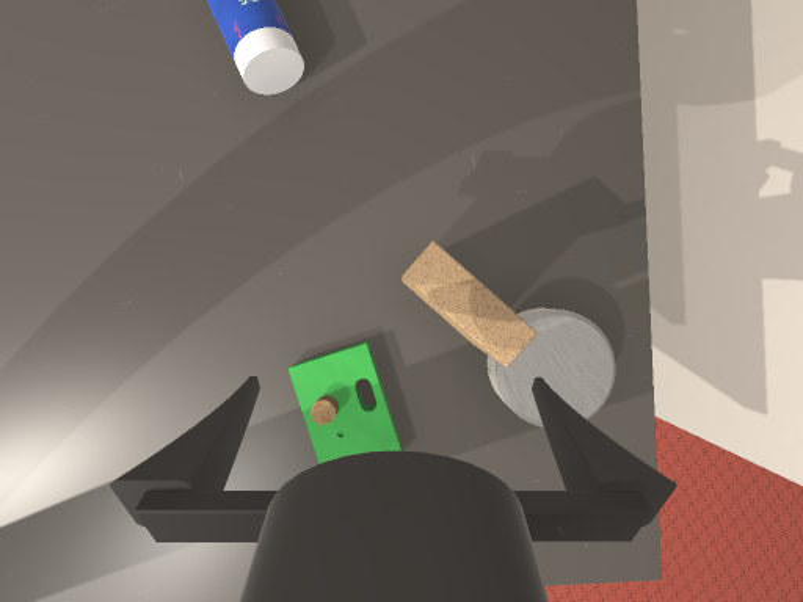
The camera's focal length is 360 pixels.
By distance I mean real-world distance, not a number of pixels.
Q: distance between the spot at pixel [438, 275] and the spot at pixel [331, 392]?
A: 5.4 inches
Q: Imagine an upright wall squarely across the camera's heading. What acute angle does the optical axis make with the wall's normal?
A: 89 degrees
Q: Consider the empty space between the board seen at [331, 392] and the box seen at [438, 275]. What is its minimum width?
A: 2.1 inches
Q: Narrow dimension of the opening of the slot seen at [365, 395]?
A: 0.5 inches
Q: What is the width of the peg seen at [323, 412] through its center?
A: 0.7 inches
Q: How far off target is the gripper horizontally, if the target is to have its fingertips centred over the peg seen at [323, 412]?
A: 2.9 inches
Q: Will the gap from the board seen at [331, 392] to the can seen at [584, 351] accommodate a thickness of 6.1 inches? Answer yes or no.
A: No
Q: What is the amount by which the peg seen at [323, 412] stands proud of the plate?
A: 0.5 inches
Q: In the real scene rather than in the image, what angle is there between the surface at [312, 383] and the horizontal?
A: 0 degrees
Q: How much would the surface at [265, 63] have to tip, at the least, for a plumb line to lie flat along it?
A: 0 degrees
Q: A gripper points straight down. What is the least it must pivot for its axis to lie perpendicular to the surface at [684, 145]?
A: 90 degrees
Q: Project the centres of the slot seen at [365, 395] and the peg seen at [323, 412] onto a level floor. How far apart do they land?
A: 1.2 inches
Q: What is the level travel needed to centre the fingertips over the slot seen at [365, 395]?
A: 1.9 inches
